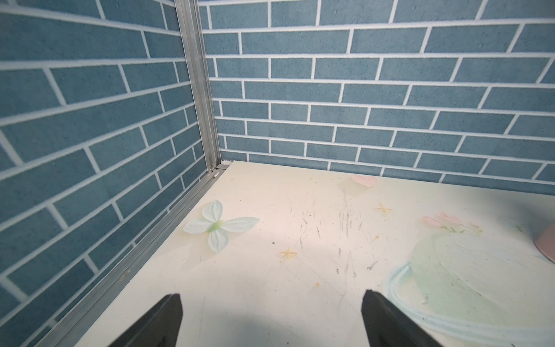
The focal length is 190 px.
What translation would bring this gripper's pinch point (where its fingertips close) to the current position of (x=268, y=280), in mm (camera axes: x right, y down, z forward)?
(-4, 57, 140)

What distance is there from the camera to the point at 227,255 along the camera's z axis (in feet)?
0.866

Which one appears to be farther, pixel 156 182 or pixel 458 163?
pixel 458 163

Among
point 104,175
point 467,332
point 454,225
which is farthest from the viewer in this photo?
point 454,225

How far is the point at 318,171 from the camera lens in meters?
0.448

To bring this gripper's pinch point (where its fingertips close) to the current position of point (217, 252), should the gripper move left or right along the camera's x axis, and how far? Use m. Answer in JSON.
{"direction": "left", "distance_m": 0.074}

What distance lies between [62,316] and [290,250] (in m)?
0.303

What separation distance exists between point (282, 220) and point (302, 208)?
0.152 feet

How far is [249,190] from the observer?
15.19 inches

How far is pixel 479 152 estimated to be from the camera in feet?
1.280

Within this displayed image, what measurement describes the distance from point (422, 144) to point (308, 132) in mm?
240

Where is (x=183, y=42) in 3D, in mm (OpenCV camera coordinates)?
(-177, -269, 390)

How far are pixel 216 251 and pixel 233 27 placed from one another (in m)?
0.400

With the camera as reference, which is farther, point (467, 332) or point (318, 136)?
point (318, 136)

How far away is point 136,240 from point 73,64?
9.86 inches

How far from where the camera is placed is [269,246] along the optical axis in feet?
0.902

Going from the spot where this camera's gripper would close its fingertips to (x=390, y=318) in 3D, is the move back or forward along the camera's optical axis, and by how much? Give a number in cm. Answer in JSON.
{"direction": "back", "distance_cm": 2.4}

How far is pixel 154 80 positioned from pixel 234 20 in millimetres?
191

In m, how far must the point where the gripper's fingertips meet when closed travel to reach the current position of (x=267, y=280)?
0.151

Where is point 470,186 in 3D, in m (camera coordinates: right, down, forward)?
(0.437, 0.000, 0.424)

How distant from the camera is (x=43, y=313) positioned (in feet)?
0.750

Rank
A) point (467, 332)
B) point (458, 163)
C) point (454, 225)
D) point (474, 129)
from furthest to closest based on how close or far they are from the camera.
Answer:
point (458, 163) → point (474, 129) → point (454, 225) → point (467, 332)

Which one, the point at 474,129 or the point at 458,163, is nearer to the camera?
the point at 474,129

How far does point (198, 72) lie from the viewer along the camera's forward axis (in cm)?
42.2

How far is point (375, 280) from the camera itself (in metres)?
0.235

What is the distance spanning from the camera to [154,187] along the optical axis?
37.0 cm

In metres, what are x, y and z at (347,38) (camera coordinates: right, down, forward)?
(0.139, -0.252, 0.354)
